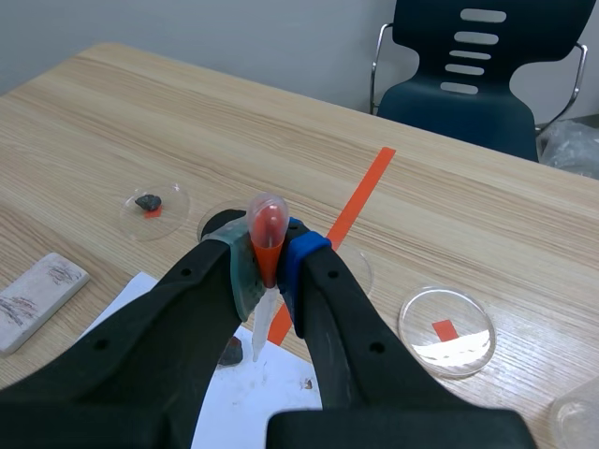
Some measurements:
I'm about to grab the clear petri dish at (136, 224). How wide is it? 3.4 inches.
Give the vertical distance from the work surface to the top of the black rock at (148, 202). 0.8 inches.
